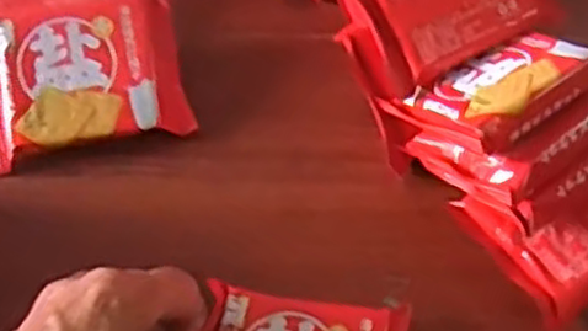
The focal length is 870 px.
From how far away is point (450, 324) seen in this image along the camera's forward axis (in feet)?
1.304

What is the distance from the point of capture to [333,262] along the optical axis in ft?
1.367

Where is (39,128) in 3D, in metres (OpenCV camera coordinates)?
(-0.120, -0.018, 0.443)

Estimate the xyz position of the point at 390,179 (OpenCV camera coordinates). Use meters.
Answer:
(0.048, 0.007, 0.433)

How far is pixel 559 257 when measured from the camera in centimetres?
38.5

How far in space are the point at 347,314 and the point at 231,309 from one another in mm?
50

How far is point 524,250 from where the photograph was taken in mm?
391

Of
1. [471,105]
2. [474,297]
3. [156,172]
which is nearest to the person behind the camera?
[471,105]

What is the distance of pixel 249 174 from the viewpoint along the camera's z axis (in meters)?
0.435

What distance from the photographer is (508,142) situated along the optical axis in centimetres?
35.8

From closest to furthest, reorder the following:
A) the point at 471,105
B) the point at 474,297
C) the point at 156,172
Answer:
the point at 471,105
the point at 474,297
the point at 156,172

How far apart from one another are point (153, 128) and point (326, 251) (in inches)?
4.18

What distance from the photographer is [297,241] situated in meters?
0.421

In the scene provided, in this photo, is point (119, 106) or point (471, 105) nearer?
point (471, 105)

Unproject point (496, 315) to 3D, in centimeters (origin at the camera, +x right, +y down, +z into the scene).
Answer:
(9.3, 7.0, 39.6)

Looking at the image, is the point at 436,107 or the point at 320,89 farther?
the point at 320,89

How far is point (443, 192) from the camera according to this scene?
42.9cm

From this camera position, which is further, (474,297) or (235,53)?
(235,53)

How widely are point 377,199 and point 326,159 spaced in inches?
1.32

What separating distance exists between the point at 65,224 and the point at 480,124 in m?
0.210

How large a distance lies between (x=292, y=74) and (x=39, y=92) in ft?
0.405

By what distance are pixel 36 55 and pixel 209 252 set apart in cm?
12.8

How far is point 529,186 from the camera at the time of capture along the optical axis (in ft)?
1.190
